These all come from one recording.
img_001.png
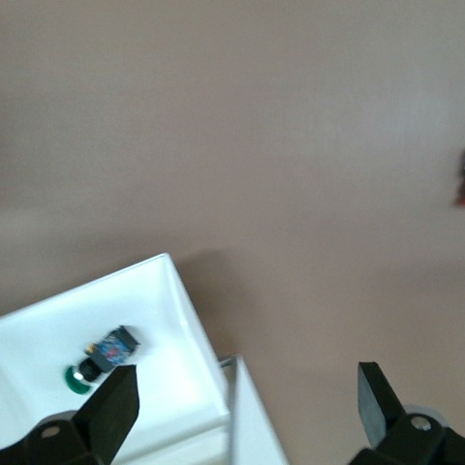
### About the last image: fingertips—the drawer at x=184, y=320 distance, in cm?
25.1

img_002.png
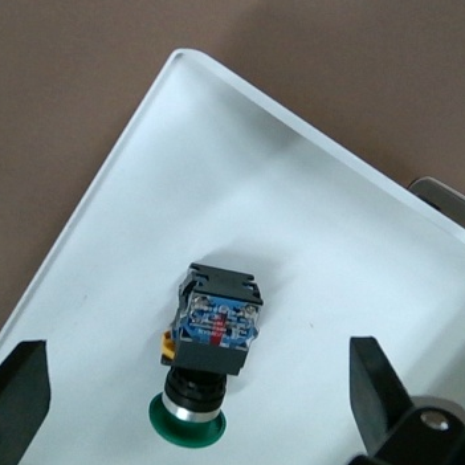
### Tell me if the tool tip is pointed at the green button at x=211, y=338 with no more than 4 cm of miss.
yes

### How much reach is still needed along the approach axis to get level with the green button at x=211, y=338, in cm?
6.4

